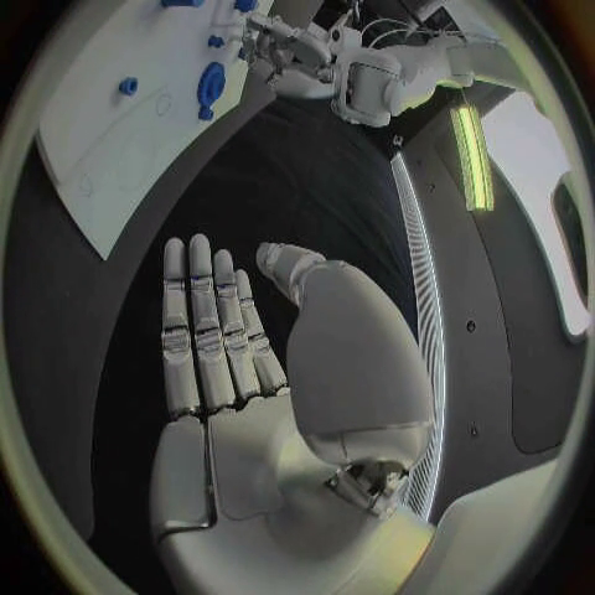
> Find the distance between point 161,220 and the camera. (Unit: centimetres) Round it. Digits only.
24
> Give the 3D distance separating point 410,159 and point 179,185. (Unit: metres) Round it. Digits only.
3.04
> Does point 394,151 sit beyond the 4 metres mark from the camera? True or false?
false
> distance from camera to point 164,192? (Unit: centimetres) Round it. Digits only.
22
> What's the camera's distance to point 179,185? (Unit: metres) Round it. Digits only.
0.26
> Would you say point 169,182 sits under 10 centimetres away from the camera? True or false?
false
